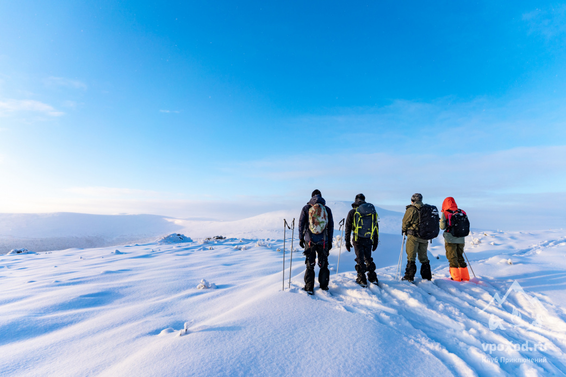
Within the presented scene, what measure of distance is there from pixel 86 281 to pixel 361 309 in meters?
7.37

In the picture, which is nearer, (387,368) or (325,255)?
(387,368)

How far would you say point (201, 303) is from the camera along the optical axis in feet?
16.8

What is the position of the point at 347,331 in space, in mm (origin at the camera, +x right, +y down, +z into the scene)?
(935, 2062, 3439)

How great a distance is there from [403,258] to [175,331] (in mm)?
12103

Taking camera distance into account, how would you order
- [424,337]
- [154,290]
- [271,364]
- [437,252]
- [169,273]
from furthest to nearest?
[437,252] → [169,273] → [154,290] → [424,337] → [271,364]

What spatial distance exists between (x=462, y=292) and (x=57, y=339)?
308 inches

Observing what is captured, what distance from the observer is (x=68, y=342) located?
344cm

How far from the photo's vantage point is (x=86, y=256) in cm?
1150

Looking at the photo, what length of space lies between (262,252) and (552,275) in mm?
10400

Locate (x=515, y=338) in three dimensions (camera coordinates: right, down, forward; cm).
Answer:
(370, 239, 379)

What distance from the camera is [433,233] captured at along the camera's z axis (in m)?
6.04

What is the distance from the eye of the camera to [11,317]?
4.17 metres

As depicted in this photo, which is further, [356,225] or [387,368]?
[356,225]

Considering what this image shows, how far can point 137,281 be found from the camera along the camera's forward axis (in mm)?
6891

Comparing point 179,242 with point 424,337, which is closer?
point 424,337

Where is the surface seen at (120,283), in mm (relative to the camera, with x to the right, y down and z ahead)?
(-4507, 2630, 6602)

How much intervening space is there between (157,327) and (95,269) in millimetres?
6378

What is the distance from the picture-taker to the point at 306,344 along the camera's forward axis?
3082mm

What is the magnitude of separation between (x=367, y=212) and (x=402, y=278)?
2245 millimetres

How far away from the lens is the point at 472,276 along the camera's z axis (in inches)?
282

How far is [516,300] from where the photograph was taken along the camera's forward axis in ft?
17.5

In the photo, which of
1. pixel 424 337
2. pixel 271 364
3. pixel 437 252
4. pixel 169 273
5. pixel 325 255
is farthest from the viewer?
pixel 437 252
